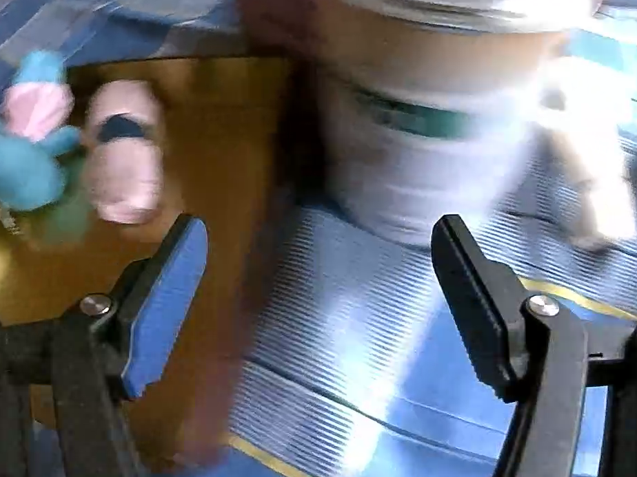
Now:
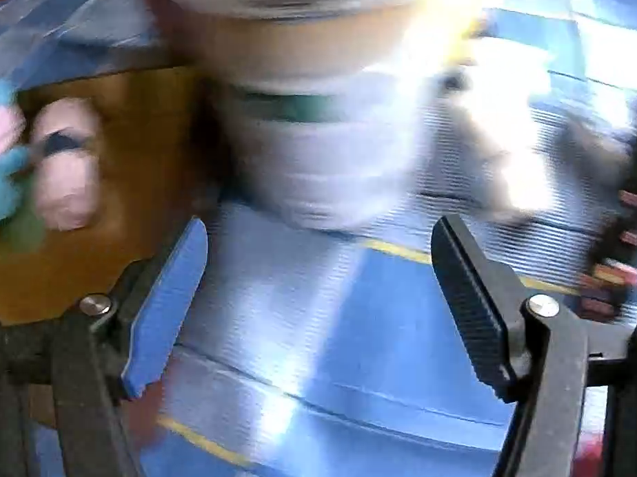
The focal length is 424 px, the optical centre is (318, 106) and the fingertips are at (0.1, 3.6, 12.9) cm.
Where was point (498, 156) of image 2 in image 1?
[587, 182]
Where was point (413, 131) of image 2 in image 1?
[516, 151]
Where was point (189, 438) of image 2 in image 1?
[262, 460]
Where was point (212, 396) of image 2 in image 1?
[291, 417]
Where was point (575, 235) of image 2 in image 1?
out of view
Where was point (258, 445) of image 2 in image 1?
[339, 470]
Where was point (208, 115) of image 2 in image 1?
[301, 115]
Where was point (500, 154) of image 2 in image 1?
[590, 180]
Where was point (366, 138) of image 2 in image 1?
[487, 156]
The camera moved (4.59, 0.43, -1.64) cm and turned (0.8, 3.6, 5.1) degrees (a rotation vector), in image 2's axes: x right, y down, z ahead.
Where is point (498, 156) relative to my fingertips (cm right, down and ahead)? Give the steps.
Match in image 1: (587, 182)
Lens distortion: too large to triangulate
Estimated depth ≈ 24.6 cm
Right of the camera ≈ 11.2 cm
Down from the camera ≈ 3.2 cm
From the fingertips = (right, down, depth) - fingertips = (11.2, 3.2, 24.6) - (0.1, 3.6, 12.9) = (11.1, -0.4, 11.7) cm
Is that point where the fingertips would close? no
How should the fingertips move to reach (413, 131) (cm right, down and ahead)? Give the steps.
Match in image 1: (516, 151)
Lens distortion: too large to triangulate
Estimated depth ≈ 23.3 cm
Right of the camera ≈ 5.4 cm
Down from the camera ≈ 1.4 cm
From the fingertips = (right, down, depth) - fingertips = (5.4, 1.4, 23.3) - (0.1, 3.6, 12.9) = (5.3, -2.2, 10.4) cm
Is that point where the fingertips would close? no
